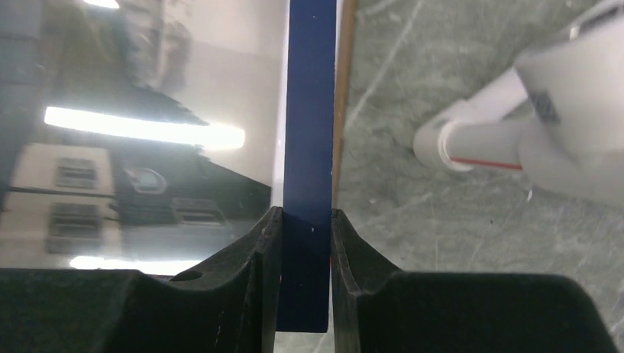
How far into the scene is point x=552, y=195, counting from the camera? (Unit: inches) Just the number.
10.3
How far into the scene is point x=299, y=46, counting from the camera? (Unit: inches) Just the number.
5.5
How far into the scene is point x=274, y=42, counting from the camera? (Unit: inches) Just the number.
9.2
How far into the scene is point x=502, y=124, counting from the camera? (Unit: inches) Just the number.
6.2
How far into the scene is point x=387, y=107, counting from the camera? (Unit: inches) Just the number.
9.6
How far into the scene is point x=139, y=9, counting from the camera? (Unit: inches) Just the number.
8.7
